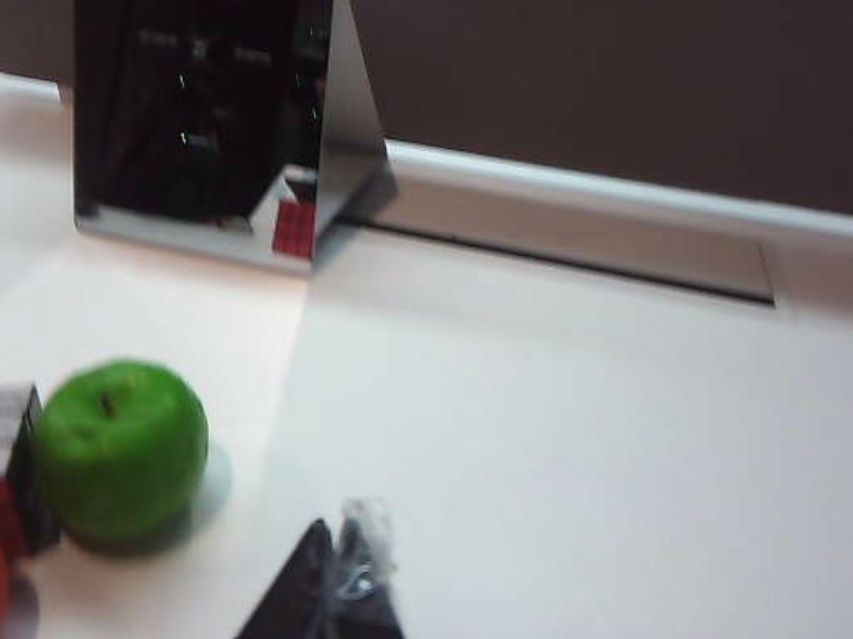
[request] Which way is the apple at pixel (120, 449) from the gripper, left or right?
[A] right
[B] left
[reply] [B]
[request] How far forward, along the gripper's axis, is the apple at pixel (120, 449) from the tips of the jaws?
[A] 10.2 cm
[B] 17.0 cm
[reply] [B]
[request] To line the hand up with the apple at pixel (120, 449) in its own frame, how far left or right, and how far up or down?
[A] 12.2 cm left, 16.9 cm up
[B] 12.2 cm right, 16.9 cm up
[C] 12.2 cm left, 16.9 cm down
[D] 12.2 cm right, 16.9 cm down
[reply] [C]
